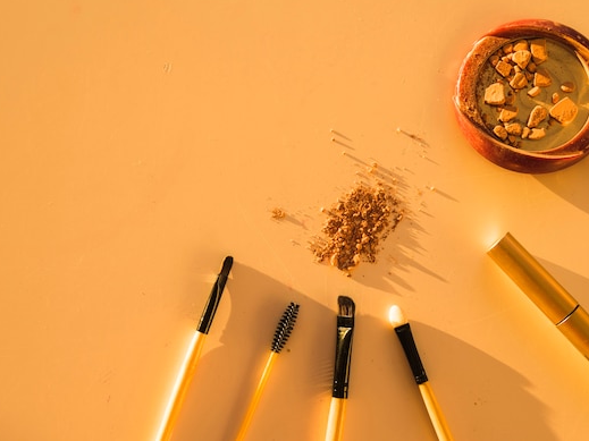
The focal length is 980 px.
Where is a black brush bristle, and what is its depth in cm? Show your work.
Pixel: (285, 328)
Opposite edges: (274, 352), (295, 303)
Apparent span = sqrt((295 - 274)**2 + (352 - 303)**2) = 53 px
Real span ~ 2.4 cm
Depth = focal length * real span / apparent span = 980 * 2.4 / 53 = 44.4 cm
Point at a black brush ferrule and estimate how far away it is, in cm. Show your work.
Pixel: (343, 357)
Opposite edges: (339, 397), (346, 316)
Apparent span = sqrt((346 - 339)**2 + (397 - 316)**2) = 81 px
Real span ~ 3.6 cm
Depth = focal length * real span / apparent span = 980 * 3.6 / 81 = 43.6 cm
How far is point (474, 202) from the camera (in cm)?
45.6
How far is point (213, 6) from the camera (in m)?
0.460
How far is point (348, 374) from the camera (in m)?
0.442
